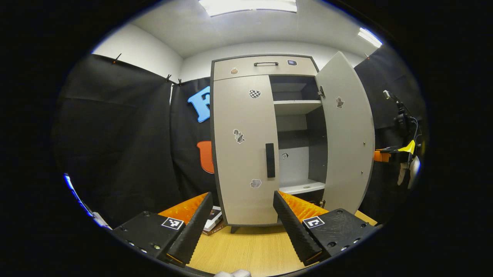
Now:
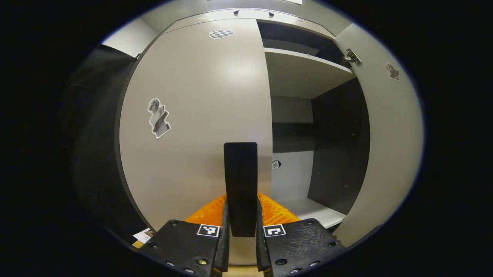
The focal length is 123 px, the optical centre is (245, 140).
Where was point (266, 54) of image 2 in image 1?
[274, 105]
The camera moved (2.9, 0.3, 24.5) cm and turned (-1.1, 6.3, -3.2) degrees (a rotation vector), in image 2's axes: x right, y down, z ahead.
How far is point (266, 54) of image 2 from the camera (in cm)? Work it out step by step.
Same point in image 1: (274, 105)
Lens distortion: too large to triangulate
Estimated depth ~ 13.1 cm
